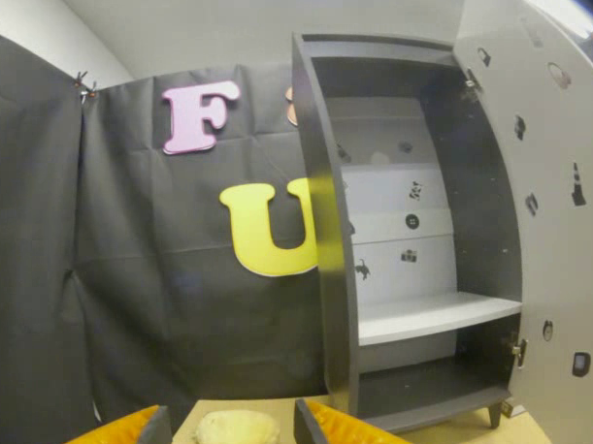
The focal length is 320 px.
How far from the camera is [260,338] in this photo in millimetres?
834

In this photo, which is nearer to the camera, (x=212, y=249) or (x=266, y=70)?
(x=212, y=249)

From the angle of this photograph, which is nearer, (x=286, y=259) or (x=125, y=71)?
(x=286, y=259)

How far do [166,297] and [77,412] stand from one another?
0.52 metres

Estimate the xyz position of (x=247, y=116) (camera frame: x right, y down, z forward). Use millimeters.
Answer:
(-162, -433, 1040)

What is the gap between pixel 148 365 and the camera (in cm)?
78.9

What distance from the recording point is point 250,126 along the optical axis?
3.380ft

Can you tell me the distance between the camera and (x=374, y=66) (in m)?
0.62

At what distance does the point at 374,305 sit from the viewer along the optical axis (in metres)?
0.70

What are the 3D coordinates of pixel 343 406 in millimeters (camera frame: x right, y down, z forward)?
(106, 380, 472)

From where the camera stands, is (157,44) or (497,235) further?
(157,44)

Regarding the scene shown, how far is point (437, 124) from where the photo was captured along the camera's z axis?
0.78 meters

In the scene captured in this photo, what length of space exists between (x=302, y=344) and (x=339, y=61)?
847mm

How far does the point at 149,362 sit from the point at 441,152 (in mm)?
1134

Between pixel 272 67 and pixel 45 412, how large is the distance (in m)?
1.57

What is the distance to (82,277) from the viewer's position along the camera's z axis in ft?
2.56

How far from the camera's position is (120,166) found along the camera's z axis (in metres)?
0.91

